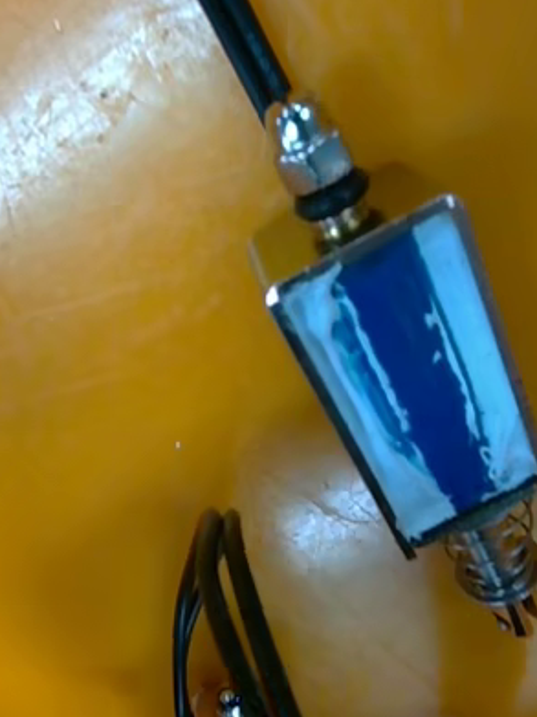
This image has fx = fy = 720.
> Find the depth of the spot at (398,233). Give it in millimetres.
52 millimetres.
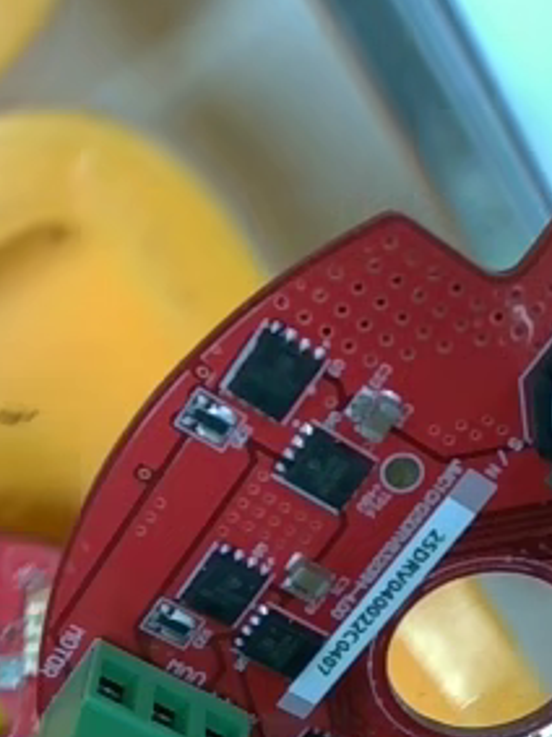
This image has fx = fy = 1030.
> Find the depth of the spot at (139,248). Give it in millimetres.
143 millimetres.
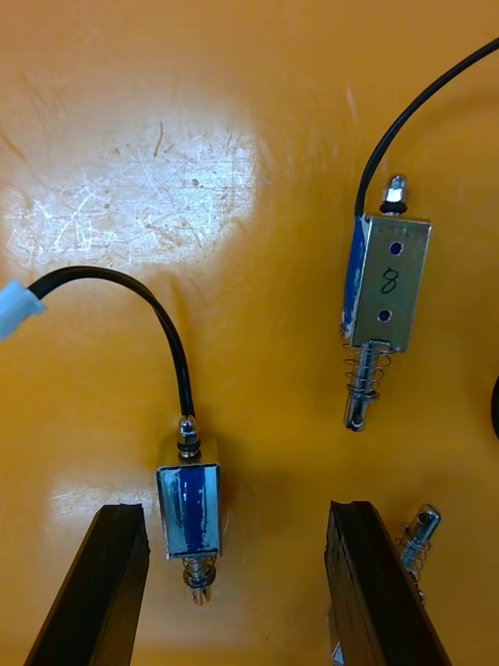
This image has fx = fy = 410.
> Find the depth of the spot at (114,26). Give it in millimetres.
96 millimetres.
